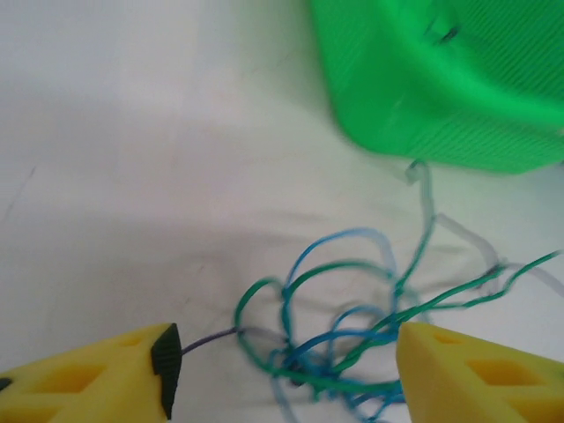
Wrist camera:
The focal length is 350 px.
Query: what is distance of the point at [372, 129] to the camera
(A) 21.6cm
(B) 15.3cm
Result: A
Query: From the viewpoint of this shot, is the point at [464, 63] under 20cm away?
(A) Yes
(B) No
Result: B
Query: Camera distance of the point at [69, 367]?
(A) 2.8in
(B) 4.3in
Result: A
